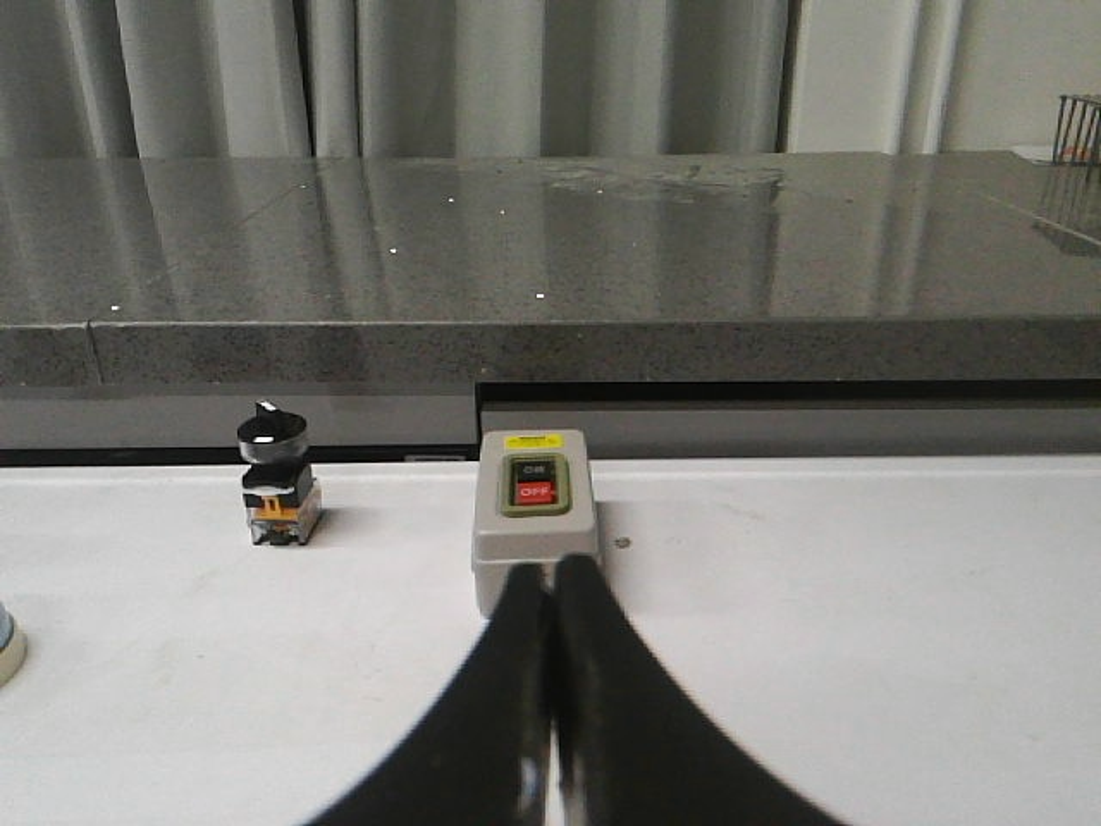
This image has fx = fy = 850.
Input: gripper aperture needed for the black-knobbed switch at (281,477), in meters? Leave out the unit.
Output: 0.035
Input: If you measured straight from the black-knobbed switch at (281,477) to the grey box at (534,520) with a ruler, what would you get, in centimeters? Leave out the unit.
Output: 14.0
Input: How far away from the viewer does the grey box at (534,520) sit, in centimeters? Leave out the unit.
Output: 38.7
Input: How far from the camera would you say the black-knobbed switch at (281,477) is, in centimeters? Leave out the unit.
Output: 43.5
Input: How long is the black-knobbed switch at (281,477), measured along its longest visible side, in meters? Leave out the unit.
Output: 0.075
